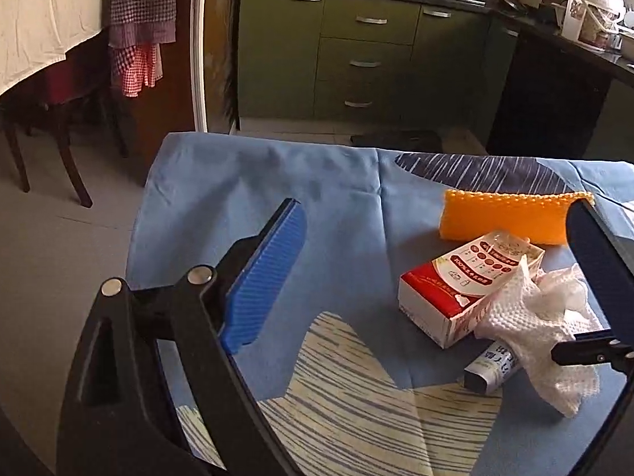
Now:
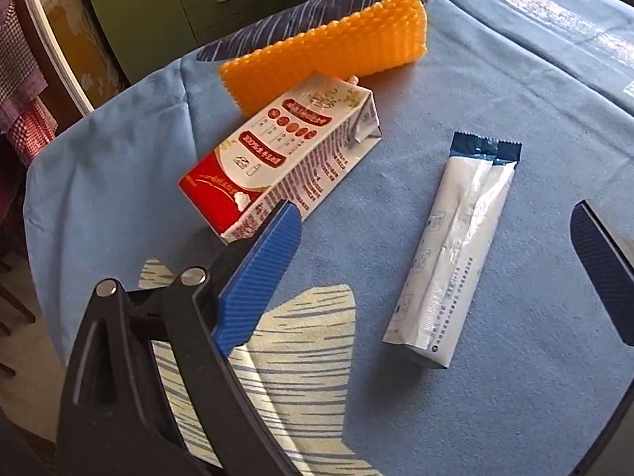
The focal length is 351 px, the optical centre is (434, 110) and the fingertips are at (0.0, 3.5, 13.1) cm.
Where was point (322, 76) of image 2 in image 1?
[506, 233]
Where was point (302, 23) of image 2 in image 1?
[488, 179]
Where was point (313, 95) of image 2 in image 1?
[500, 244]
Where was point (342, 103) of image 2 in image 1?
[524, 254]
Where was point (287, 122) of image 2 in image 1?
[484, 257]
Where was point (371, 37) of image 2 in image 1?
[542, 217]
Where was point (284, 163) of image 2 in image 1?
[491, 284]
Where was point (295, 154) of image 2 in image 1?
[499, 280]
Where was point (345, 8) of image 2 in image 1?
[521, 180]
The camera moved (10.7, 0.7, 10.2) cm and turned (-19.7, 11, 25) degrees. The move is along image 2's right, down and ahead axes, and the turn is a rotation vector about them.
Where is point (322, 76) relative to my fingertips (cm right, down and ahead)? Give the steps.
Same point in image 1: (506, 233)
Lens distortion: too large to triangulate
Depth by eye ≈ 21.2 cm
Right of the camera ≈ -7.0 cm
Down from the camera ≈ -2.1 cm
From the fingertips = (right, down, depth) − fingertips = (-7.0, -2.1, 21.2) − (0.0, 3.5, 13.1) = (-7.0, -5.6, 8.1) cm
Between the fingers? no
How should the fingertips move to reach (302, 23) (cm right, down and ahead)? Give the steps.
Same point in image 1: (488, 179)
Lens distortion: too large to triangulate
Depth by eye ≈ 30.7 cm
Right of the camera ≈ -12.4 cm
Down from the camera ≈ -8.1 cm
From the fingertips = (right, down, depth) − fingertips = (-12.4, -8.1, 30.7) − (0.0, 3.5, 13.1) = (-12.4, -11.6, 17.6) cm
Between the fingers? no
